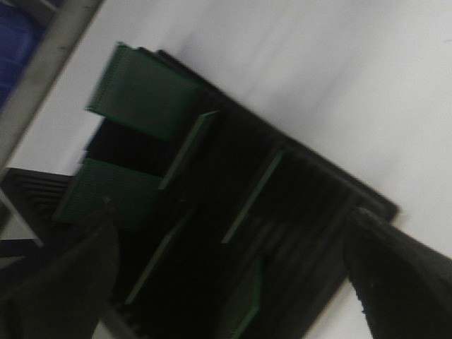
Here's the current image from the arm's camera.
Measured across, the green board at (x=140, y=93) comes to 0.080m.
Seen from the camera, the green board at (x=140, y=93) lies at a depth of 0.280m.
